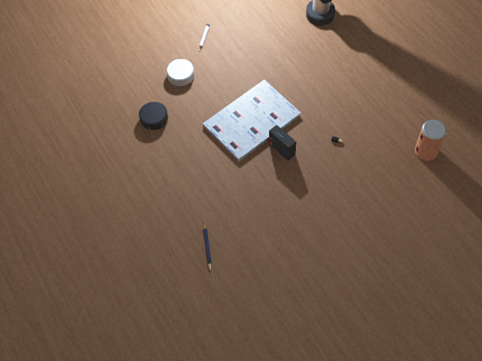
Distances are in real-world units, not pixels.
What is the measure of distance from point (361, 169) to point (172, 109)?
1.966 feet

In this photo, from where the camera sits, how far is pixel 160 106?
2091mm

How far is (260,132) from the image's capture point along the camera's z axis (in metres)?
2.055

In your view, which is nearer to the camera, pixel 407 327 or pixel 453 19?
pixel 407 327

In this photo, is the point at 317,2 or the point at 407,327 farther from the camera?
the point at 317,2

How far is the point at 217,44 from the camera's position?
2245mm

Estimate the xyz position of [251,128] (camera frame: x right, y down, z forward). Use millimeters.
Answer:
(32, -155, 2064)

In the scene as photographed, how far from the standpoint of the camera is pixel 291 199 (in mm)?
1960

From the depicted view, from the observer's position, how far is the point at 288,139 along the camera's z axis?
77.64 inches

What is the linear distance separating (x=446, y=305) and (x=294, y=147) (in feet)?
1.950

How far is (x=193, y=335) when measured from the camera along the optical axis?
5.837ft

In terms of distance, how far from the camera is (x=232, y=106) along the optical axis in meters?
2.105

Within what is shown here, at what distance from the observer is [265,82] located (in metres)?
2.145

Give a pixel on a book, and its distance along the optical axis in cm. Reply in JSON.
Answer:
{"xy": [251, 119], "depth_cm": 207.9}

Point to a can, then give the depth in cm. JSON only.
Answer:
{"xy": [180, 72], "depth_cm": 215.1}

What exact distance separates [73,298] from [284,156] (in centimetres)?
70.8

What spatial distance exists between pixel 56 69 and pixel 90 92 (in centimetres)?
15.2

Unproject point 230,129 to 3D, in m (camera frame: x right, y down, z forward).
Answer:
(-0.030, -0.151, 2.064)

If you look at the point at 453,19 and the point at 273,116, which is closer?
the point at 273,116
